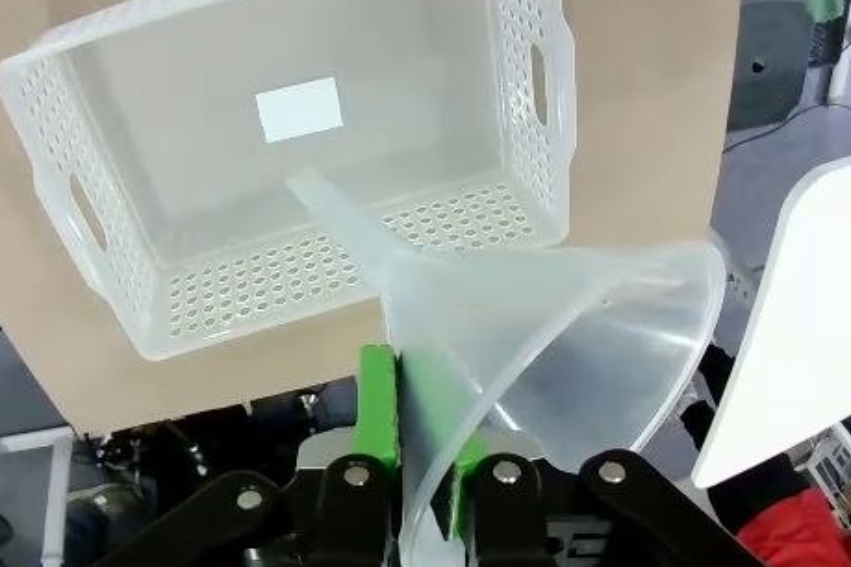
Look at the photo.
Question: Find the depth of the white label. Reply in plain English.
Answer: The estimated depth of the white label from the camera is 41.6 cm.

Question: If you measured the white label with a tape, what would you get along its longest side? Reply in plain English.
Answer: The estimate for the length of the white label is 5.0 cm.

Question: How far back from the lens is the white basket? Reply in plain English.
Answer: The white basket is at a depth of 40.8 cm.

